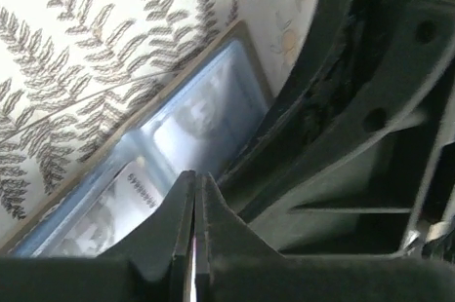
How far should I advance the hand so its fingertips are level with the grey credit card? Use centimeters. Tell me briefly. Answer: 2.6 cm more.
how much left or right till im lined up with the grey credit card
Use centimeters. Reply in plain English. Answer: 0.3 cm to the left to line up with the grey credit card.
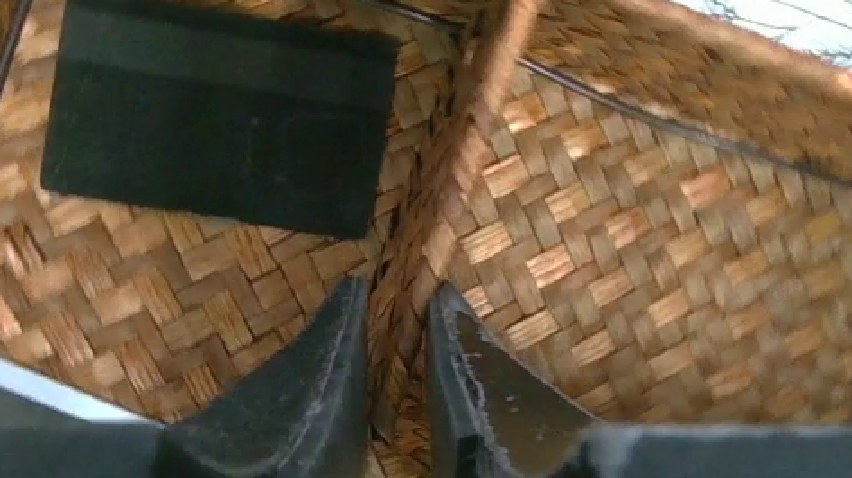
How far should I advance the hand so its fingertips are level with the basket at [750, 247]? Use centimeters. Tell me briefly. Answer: 4.6 cm more.
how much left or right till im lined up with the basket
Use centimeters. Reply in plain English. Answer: 9.7 cm to the right to line up with the basket.
